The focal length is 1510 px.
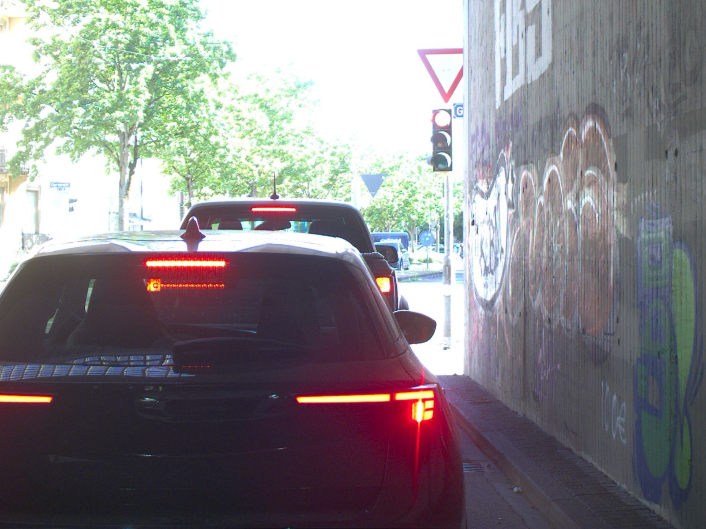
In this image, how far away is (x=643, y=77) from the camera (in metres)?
8.21

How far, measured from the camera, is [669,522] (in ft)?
25.3

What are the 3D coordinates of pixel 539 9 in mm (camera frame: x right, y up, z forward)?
(1451, 1973, 11756)

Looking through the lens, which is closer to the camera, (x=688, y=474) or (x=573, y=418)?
(x=688, y=474)

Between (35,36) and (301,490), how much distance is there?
63.4m

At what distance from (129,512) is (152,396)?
0.34 m

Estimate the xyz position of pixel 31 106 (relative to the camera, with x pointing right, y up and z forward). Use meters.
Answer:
(-11.77, 5.76, 55.25)

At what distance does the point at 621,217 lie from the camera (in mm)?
8870

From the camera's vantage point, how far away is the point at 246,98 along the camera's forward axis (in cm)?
6781

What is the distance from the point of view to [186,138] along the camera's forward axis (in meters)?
66.6

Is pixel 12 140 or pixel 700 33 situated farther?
pixel 12 140

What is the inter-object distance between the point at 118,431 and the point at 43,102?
5237 cm

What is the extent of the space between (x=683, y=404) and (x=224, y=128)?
5369 centimetres

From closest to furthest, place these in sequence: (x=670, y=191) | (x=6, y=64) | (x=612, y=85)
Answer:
(x=670, y=191) → (x=612, y=85) → (x=6, y=64)

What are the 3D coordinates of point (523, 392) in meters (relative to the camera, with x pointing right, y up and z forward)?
(1.43, -1.06, 12.64)

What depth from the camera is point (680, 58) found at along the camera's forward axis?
7426 millimetres

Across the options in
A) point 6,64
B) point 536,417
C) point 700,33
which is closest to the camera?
point 700,33

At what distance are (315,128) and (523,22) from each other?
6555cm

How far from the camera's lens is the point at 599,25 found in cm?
944

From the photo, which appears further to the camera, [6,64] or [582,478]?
[6,64]

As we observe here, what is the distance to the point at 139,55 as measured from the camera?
56463 millimetres

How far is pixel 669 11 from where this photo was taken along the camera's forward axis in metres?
7.58

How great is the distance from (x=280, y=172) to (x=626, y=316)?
7066 centimetres
